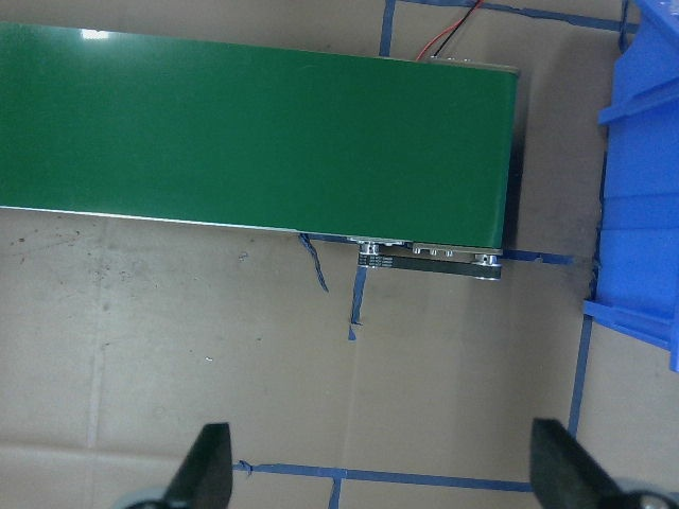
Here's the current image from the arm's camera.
Question: The blue bin at (638, 286) — depth? Reply in plain English.
Answer: About 429 millimeters from the camera.

Question: Sideways distance, fingertips to the blue bin at (638, 286)? Reply in plain English.
Answer: Probably 246 millimeters to the right.

